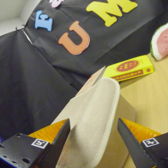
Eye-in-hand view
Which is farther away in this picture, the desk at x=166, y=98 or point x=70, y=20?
point x=70, y=20
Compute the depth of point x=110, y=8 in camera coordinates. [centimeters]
52.5
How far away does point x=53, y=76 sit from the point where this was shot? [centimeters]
107.0
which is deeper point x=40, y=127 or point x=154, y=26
point x=40, y=127
